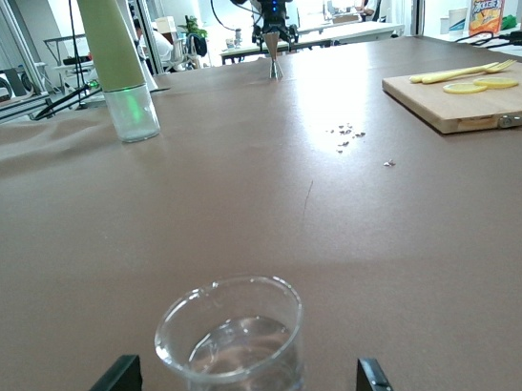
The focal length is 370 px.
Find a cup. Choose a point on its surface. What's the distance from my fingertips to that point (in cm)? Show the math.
Where the fingertips would meet: at (252, 364), depth ≈ 16.4 cm
Cup: at (230, 336), depth ≈ 18.8 cm
Forward = object depth − fingertip depth = 18.8 − 16.4 = 2.4 cm
Right of the fingertips ≈ -1.3 cm
Down from the fingertips ≈ -0.6 cm
Distance = √(forward² + right² + down²) = √(2.4² + (-1.3)² + (-0.6)²) = 2.8 cm
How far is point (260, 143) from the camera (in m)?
0.51
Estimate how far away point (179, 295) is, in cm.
23.5
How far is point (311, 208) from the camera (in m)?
0.31
